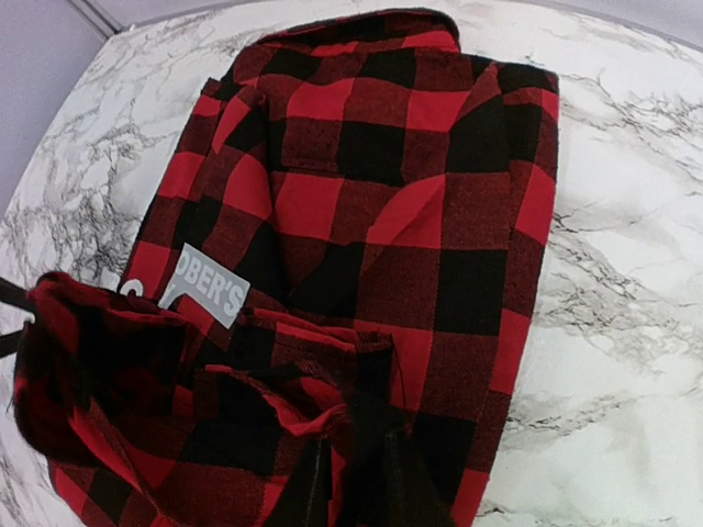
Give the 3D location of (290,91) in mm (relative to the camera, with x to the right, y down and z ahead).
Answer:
(-35, -113, 234)

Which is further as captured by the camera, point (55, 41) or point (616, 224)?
point (55, 41)

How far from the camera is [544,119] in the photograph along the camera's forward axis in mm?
176

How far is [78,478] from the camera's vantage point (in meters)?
0.18

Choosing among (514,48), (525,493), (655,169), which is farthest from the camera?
(514,48)

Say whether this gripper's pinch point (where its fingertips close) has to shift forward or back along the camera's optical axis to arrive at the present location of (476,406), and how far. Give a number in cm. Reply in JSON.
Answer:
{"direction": "forward", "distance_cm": 5.5}

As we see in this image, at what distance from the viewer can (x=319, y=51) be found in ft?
0.84

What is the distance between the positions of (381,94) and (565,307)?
16.0cm

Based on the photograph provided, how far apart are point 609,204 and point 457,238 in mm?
94

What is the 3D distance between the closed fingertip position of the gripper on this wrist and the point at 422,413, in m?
0.07

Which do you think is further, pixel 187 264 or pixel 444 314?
pixel 187 264

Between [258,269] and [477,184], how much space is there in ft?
0.38

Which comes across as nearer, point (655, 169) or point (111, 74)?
point (655, 169)

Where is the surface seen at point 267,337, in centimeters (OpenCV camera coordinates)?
(-3.3, 3.4, 16.3)

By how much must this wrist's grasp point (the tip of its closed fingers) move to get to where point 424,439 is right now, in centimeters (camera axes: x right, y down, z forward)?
(3.6, 2.8, 6.1)

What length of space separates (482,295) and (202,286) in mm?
154

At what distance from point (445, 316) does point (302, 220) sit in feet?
0.33

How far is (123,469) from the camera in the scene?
0.421 feet

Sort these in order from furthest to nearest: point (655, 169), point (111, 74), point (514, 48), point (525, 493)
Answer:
point (111, 74) → point (514, 48) → point (655, 169) → point (525, 493)

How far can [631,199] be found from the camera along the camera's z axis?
6.57 inches

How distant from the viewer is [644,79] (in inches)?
7.19

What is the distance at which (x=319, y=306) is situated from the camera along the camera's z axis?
18.4 centimetres

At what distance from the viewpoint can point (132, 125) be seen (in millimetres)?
341

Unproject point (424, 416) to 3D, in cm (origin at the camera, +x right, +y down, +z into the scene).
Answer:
(3.7, 7.0, 15.8)

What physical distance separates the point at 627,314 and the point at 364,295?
136mm

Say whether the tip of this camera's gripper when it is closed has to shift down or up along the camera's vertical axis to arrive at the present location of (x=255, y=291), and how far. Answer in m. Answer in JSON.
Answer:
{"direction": "up", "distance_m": 0.036}

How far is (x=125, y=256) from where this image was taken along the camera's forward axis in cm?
27.6
